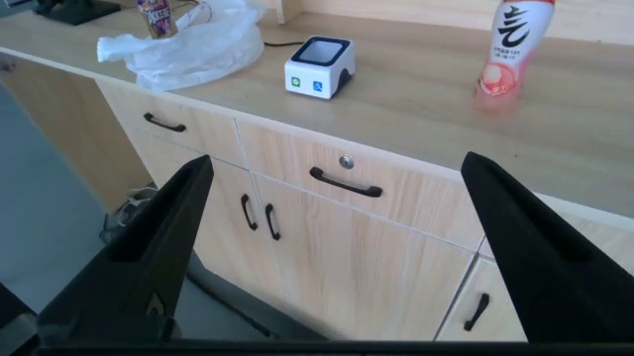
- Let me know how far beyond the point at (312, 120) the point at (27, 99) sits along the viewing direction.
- 75.6 cm
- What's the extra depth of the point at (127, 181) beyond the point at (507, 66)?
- 132.6 cm
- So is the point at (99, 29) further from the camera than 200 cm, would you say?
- no
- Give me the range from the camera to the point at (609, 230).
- 38.0 cm
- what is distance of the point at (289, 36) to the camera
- 80.9 cm
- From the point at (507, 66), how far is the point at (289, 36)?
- 53.2 cm
